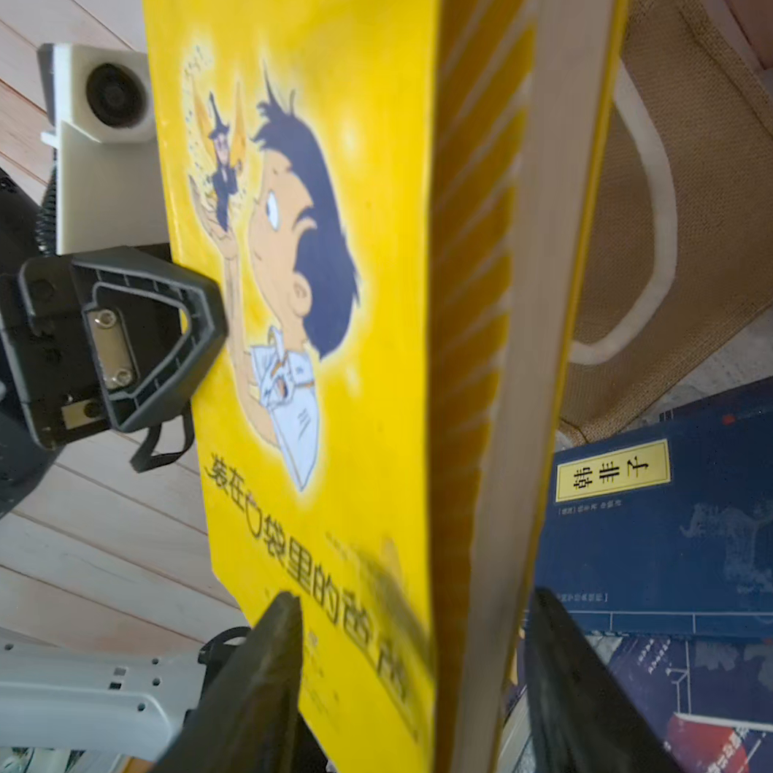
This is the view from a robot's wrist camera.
> After turning the image a quarter turn clockwise, would the yellow cartoon book @ (383, 54) sit below or above the navy book @ (685, 540)?
(a) below
(b) above
b
> If someone said the navy book @ (685, 540) is to the right of the yellow cartoon book @ (383, 54) in this photo, would they be right?
(a) yes
(b) no
a
> Towing the navy book @ (685, 540) and the yellow cartoon book @ (383, 54) away from the lens together, is the navy book @ (685, 540) the trailing one?
(a) no
(b) yes
a
